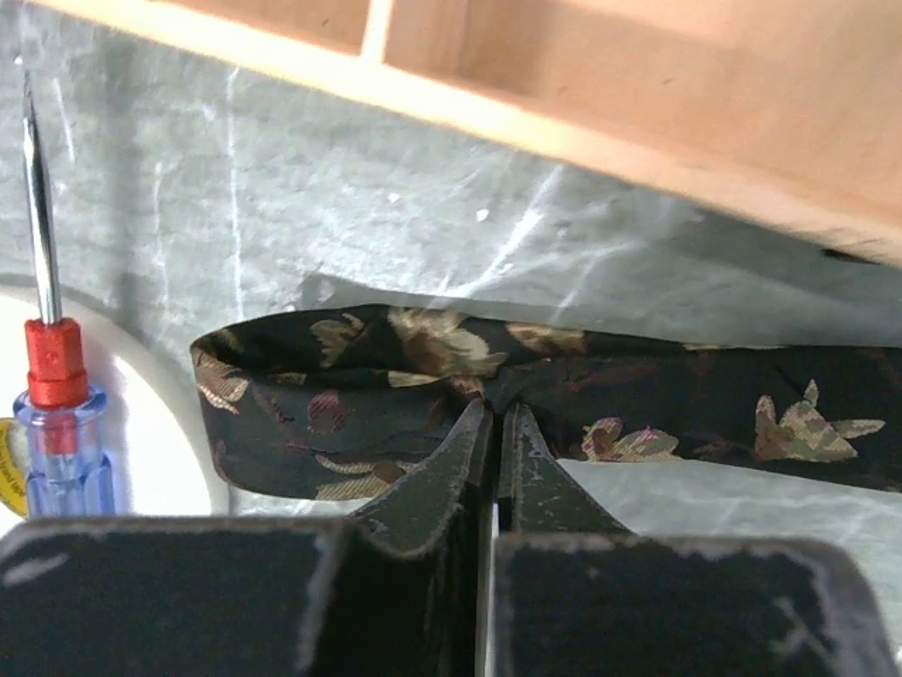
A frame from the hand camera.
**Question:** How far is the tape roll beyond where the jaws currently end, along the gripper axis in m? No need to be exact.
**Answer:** 0.01 m ahead.

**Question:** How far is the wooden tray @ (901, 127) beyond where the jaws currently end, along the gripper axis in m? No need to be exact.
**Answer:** 0.04 m ahead.

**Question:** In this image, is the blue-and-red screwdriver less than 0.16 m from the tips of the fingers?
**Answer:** yes

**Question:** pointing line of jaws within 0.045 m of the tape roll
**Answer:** no

